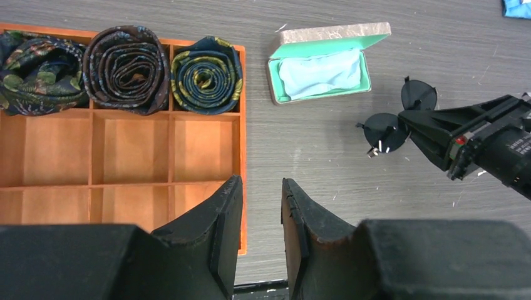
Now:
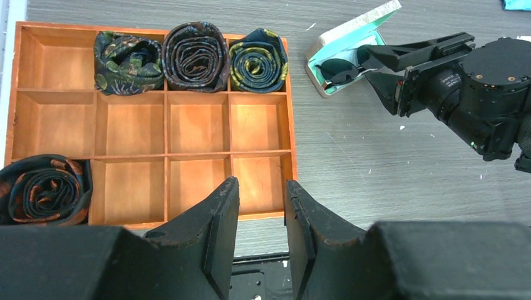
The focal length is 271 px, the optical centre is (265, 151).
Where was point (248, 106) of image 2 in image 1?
[199, 123]
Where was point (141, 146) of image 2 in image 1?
[69, 168]
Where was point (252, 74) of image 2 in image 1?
[201, 88]
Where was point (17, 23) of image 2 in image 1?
out of view
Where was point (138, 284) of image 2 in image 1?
on the gripper
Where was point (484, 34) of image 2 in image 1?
[478, 44]
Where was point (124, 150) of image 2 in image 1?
[47, 172]
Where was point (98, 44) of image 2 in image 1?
[0, 47]
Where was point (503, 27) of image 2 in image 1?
[500, 36]
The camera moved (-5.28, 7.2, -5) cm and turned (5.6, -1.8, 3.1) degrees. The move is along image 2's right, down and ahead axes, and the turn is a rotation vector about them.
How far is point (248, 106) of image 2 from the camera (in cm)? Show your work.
Match in image 1: (199, 123)
Lens distortion: small
With the camera's turn undone = (199, 123) rotated by (-5.6, 1.8, -3.1) degrees = (208, 153)
Parallax in y = 153 - 106 = 47 px
Pixels from centre = 153 - 151 = 2 px
Depth = (focal length × move down - pixels from centre × move ahead) / parallax = (271 × 7.2 - 2 × (-5)) / 47 = (1951.2 - (-10)) / 47 = 1961.2 / 47 = 41.7 cm
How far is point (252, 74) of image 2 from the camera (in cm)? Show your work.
Match in image 1: (201, 88)
Lens distortion: small
With the camera's turn undone = (201, 88) rotated by (-5.6, 1.8, -3.1) degrees = (208, 119)
Parallax in y = 119 - 74 = 45 px
Pixels from centre = 119 - 151 = -32 px
Depth = (focal length × move down - pixels from centre × move ahead) / parallax = (271 × 7.2 - (-32) × (-5)) / 45 = (1951.2 - 160) / 45 = 1791.2 / 45 = 39.8 cm
